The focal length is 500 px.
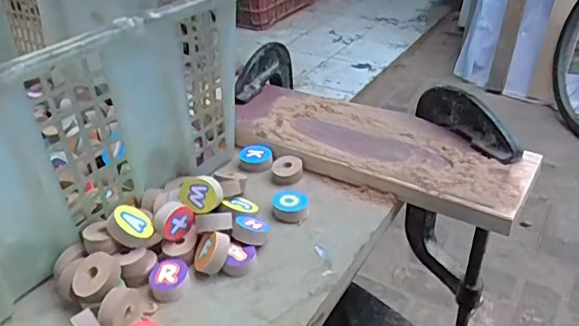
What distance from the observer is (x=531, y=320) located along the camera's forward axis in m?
1.23

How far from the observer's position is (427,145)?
0.45 meters

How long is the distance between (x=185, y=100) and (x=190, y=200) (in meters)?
0.09

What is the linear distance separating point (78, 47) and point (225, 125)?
18.6 centimetres

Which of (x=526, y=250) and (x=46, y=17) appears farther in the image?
(x=526, y=250)

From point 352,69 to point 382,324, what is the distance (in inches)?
94.64

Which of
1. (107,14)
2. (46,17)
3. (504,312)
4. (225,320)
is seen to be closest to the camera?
(225,320)

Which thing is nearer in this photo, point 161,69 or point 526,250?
point 161,69

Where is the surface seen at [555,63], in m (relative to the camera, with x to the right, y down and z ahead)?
(1.075, -0.402, 2.005)

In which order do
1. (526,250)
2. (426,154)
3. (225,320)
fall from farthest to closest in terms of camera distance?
1. (526,250)
2. (426,154)
3. (225,320)

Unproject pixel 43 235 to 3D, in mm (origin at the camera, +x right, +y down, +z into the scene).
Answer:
(-175, 52, 353)

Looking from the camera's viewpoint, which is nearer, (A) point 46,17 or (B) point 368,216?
(B) point 368,216

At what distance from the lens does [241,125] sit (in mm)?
505

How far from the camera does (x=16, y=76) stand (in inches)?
10.81

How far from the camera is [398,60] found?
275.4cm

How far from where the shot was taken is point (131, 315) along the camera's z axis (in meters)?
0.33

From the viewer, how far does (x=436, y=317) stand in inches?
49.75

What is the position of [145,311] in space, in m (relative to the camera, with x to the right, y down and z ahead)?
(-0.099, 0.102, 0.340)

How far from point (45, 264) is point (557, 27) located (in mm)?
1994

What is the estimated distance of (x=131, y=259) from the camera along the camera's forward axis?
0.35 meters

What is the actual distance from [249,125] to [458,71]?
2.22 meters

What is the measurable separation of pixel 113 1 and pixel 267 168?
25.9cm

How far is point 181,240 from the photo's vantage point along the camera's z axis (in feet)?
1.24
